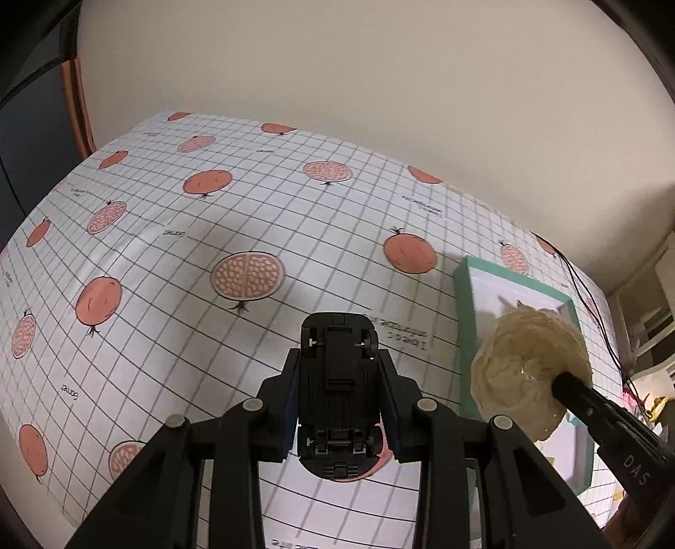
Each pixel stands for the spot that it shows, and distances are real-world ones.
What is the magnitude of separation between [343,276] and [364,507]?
0.21 metres

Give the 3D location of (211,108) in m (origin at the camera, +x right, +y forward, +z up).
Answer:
(-0.286, 0.435, 0.418)

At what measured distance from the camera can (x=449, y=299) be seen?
0.27 m

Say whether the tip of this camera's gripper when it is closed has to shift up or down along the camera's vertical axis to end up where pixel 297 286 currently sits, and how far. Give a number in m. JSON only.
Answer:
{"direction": "up", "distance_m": 0.038}

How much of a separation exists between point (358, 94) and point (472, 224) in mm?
301

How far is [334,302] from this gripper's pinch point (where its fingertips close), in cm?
11.4

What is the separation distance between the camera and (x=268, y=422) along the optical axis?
72 millimetres

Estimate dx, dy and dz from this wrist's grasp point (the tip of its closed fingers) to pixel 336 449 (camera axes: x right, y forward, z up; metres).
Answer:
(0.000, -0.040, -0.029)

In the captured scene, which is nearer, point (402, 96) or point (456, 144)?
point (402, 96)

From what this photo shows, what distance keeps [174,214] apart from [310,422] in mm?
296

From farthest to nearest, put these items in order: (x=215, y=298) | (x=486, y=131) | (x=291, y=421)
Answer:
(x=486, y=131)
(x=215, y=298)
(x=291, y=421)

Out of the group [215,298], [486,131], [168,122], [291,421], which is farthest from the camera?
[168,122]

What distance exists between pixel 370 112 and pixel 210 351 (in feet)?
1.46

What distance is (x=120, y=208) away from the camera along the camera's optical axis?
0.26 m

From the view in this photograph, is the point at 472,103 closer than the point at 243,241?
No

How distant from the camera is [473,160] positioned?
38.3 centimetres

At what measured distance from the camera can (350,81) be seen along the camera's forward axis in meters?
0.35

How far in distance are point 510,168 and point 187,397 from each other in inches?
22.81

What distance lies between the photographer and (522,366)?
0.12 meters

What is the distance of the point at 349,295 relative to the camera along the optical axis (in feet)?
0.81

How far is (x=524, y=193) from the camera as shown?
38.6 cm

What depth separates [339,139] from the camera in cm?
42.5

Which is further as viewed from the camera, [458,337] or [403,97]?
[403,97]

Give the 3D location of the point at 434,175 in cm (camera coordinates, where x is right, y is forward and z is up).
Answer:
(17.7, 41.1, 20.7)

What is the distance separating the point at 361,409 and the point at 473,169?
469 mm

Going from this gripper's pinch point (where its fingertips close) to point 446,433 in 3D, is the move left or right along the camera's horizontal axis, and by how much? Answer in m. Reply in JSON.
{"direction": "right", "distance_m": 0.032}

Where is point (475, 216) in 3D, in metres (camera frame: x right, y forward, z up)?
(0.231, 0.374, 0.123)
